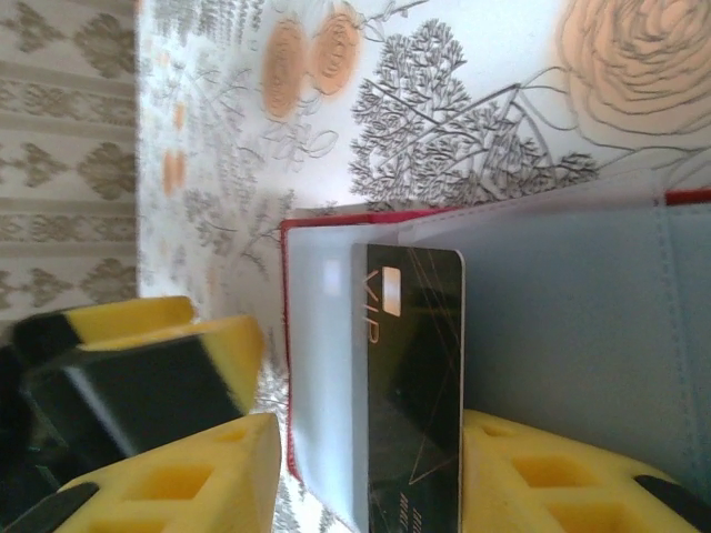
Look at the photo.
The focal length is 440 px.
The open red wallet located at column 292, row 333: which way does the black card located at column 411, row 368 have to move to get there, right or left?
left
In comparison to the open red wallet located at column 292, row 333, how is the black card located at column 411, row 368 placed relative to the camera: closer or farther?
closer
